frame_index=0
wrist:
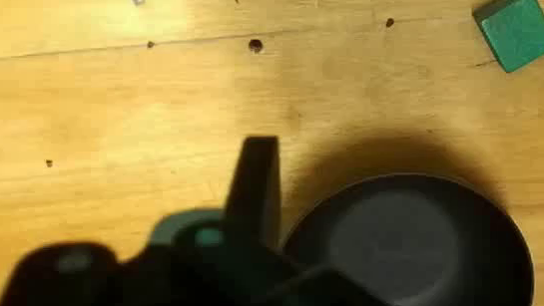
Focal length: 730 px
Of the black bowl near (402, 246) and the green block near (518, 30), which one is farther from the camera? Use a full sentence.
Of the green block near (518, 30) and the black bowl near (402, 246), the more distant from the viewpoint is the black bowl.
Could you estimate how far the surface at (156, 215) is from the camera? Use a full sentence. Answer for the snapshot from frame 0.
Measured from the camera, the surface at (156, 215) is 54.5 centimeters away.
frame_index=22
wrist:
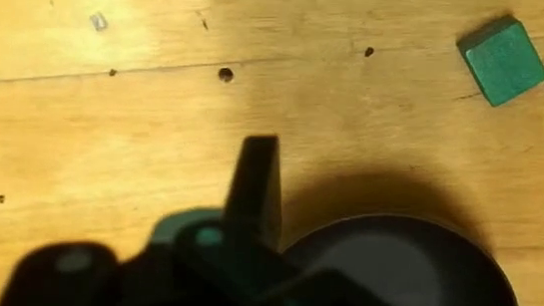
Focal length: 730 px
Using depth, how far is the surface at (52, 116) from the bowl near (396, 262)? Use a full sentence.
Measured point to point, the surface at (52, 116) and the bowl near (396, 262) are 24.5 centimeters apart.
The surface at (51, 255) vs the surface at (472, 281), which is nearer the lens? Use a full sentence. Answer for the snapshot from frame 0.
For the surface at (51, 255) versus the surface at (472, 281), closer to the camera is the surface at (51, 255).
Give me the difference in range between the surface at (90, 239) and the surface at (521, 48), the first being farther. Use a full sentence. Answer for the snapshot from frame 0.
The extra depth of the surface at (90, 239) over the surface at (521, 48) is 9.3 centimeters.
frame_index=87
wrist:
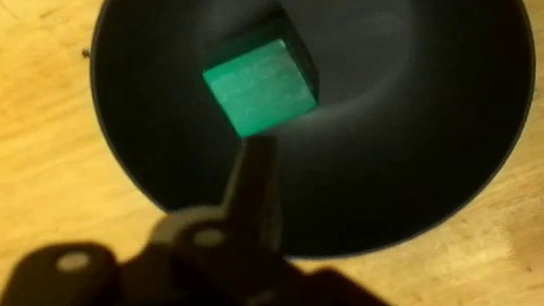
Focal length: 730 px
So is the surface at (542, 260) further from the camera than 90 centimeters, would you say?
No
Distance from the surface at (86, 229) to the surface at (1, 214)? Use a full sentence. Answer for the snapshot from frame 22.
The 3D distance between the surface at (1, 214) and the surface at (86, 229) comes to 5.6 centimeters.
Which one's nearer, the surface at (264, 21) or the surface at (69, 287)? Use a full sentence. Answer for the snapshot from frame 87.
Of the surface at (69, 287) and the surface at (264, 21), the one nearer the lens is the surface at (69, 287).
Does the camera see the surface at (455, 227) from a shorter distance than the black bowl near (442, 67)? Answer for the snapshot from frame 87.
No
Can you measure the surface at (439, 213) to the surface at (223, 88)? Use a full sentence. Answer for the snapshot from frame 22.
The surface at (439, 213) and the surface at (223, 88) are 16.4 centimeters apart.
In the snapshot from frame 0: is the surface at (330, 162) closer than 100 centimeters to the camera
Yes
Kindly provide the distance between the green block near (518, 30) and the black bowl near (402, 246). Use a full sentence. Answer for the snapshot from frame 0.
The straight-line distance between the green block near (518, 30) and the black bowl near (402, 246) is 17.9 centimeters.
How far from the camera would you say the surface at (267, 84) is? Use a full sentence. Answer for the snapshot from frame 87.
As far as I can tell, the surface at (267, 84) is 34.3 centimeters from the camera.
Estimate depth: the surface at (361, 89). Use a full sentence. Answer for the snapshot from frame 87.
From the lens, the surface at (361, 89) is about 36.5 centimeters away.
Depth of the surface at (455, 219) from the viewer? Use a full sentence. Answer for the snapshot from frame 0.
The depth of the surface at (455, 219) is 52.4 centimeters.
